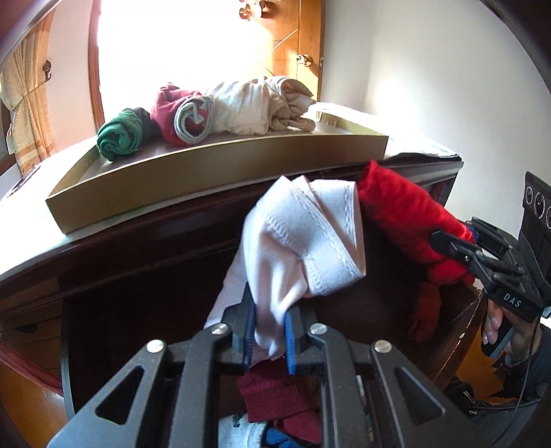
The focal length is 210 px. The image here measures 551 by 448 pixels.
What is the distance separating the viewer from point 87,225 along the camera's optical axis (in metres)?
0.092

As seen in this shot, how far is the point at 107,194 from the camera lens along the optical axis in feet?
0.296

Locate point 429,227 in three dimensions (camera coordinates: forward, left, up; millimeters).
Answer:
(165, -159, 8)

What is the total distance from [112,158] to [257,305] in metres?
0.230

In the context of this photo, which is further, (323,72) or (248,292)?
(323,72)

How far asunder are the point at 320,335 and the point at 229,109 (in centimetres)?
20.2

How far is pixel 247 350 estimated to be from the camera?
71 millimetres

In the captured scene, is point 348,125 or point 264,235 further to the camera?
point 348,125

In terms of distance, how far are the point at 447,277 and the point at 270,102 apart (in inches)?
10.45

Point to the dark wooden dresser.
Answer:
(138, 276)

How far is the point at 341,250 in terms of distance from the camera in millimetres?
89

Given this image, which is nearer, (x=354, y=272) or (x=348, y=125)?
(x=354, y=272)

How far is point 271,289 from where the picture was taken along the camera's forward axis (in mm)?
94

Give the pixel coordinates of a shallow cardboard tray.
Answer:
[207,172]

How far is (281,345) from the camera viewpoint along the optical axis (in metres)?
0.093

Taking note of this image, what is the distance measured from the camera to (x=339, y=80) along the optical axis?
78.8 centimetres

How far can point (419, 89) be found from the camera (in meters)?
0.559

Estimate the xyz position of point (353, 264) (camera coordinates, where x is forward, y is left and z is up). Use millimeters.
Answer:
(87, -37, -13)
